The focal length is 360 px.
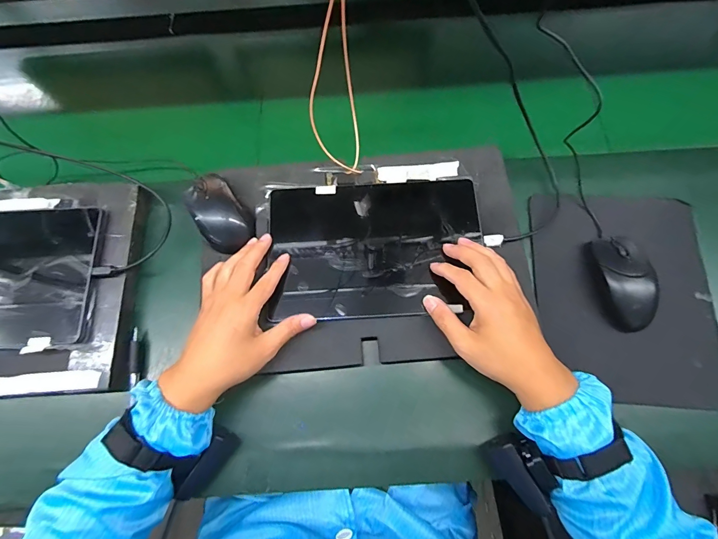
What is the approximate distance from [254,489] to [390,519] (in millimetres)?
183

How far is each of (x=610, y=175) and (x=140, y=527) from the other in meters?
0.72

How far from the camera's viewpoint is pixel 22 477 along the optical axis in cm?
38.6

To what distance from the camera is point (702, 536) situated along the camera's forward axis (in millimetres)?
316

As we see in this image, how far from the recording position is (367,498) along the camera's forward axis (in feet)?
1.48

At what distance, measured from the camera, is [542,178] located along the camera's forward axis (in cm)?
47.2

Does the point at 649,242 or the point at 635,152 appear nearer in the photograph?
the point at 649,242

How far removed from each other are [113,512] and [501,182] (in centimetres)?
52.7

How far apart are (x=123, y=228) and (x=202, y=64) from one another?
41.0cm

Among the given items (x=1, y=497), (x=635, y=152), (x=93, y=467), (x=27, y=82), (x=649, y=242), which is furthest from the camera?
(x=27, y=82)

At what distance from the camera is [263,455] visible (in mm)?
395

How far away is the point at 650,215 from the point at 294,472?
22.18 inches

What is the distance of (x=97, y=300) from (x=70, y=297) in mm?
27

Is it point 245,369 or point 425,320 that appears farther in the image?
point 425,320

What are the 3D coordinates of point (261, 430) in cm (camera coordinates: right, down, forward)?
(-11.0, 18.1, 40.5)

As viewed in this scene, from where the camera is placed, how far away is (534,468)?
0.34 m

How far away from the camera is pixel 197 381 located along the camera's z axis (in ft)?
1.12

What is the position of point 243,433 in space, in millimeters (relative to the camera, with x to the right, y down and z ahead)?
(-130, 184, 402)

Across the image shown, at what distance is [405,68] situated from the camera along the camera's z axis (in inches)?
26.95

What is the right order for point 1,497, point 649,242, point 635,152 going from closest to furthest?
1. point 1,497
2. point 649,242
3. point 635,152

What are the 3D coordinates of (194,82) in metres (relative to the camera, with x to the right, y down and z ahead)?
(-0.327, -0.370, 0.713)

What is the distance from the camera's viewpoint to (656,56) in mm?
1066

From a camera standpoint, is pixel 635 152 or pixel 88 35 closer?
pixel 635 152
